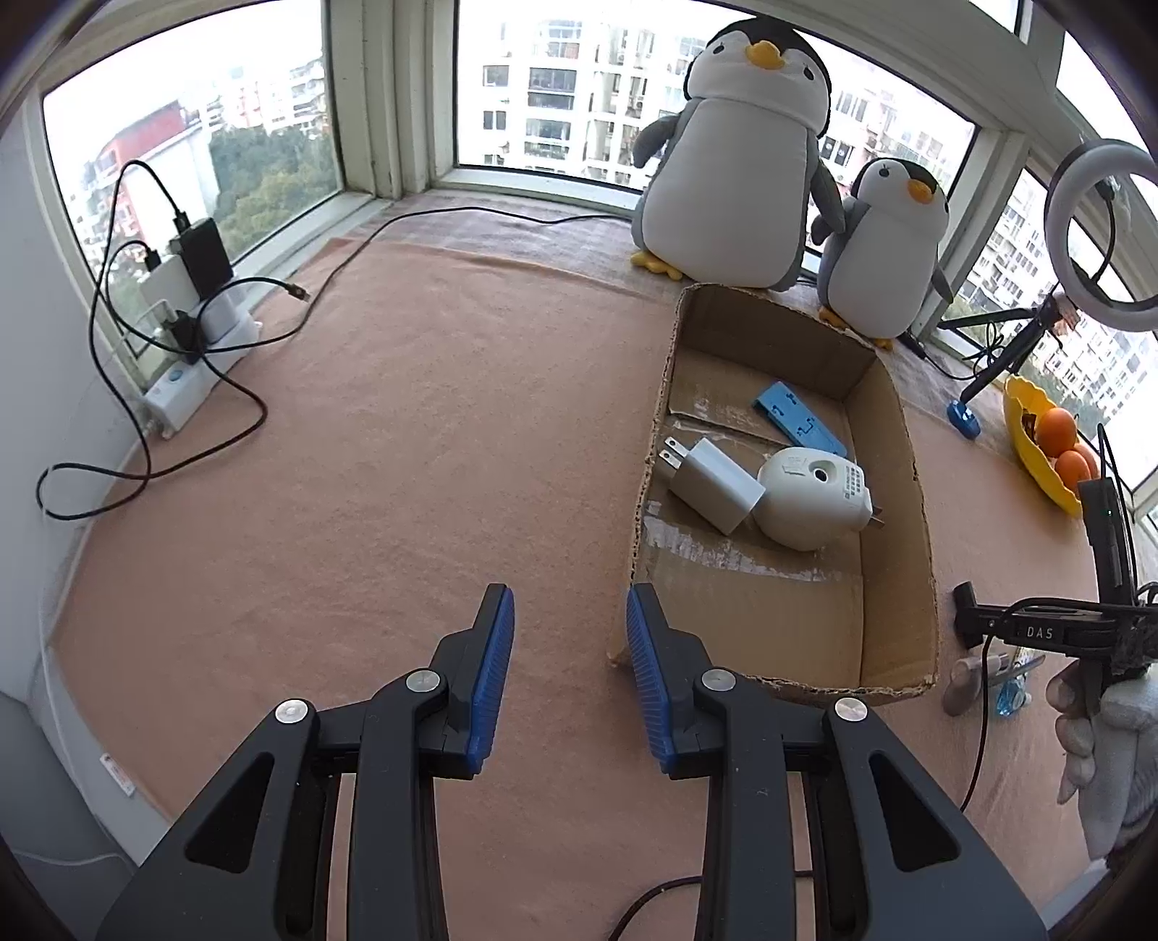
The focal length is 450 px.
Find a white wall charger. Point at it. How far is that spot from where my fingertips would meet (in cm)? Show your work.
Where the fingertips would meet: pixel (570, 598), depth: about 13.1 cm
White wall charger: pixel (713, 483), depth: about 22.6 cm
Ahead = object depth - fingertip depth = 22.6 - 13.1 = 9.5 cm
Right of the fingertips: about 7.5 cm
Down from the fingertips: about -3.4 cm
Straight-line distance = sqrt(ahead^2 + right^2 + down^2) = sqrt(9.5^2 + 7.5^2 + (-3.4)^2) = 12.6 cm
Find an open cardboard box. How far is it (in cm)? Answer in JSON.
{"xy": [894, 463], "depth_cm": 23.9}
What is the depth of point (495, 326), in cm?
33.3
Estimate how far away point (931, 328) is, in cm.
41.5
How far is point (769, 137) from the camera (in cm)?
27.2
